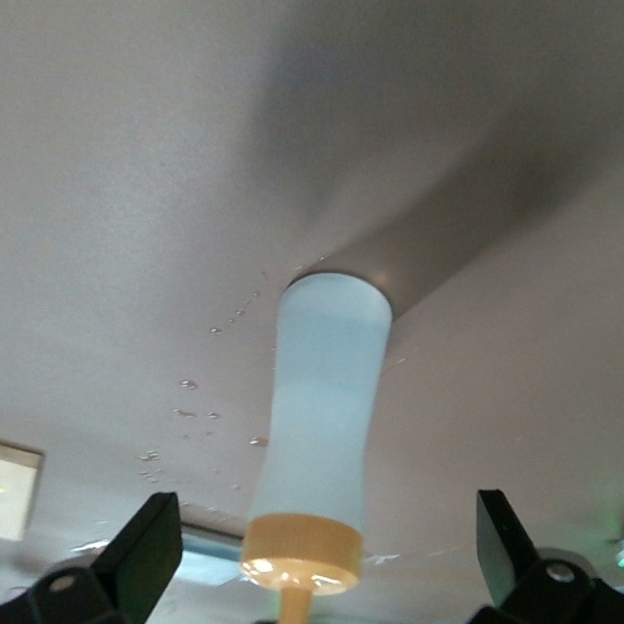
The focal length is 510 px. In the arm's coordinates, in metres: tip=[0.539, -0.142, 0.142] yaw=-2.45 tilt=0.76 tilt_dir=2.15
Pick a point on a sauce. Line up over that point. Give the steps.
Sauce: pixel (320, 417)
Where the gripper would land: (368, 207)
Gap right in the image ~ -0.016 m
Gap up in the image ~ -0.059 m
Image right, in the arm's axes = (cos(yaw), sin(yaw)) = (cos(-2.45), sin(-2.45)) = (-0.770, -0.638)
Image up, in the arm's axes = (-sin(yaw), cos(yaw)) = (0.638, -0.770)
Move = gap right * image right + gap up * image up = -0.016 * (-0.770, -0.638) + (-0.059) * (0.638, -0.770) = (-0.025, 0.056) m
Goal = tip + move = (0.539, -0.142) + (-0.025, 0.056) = (0.514, -0.086) m
Distance to move = sqrt((-0.025)**2 + 0.056**2) = 0.061 m
Already lined up (within 0.02 m)? 0.061 >= 0.02, so no
